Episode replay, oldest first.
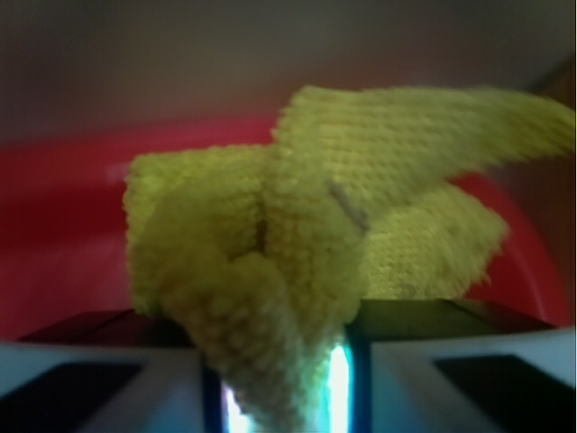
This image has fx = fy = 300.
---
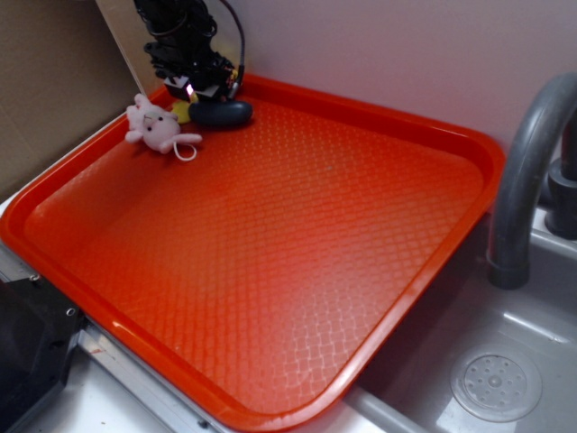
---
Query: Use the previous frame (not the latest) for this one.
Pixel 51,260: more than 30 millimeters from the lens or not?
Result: yes
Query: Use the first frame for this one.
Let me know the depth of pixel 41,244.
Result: 67 millimeters
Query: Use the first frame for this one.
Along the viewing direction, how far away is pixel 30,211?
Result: 63 millimeters
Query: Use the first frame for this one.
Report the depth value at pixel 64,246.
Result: 68 millimeters
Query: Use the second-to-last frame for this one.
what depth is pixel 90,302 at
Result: 68 millimeters
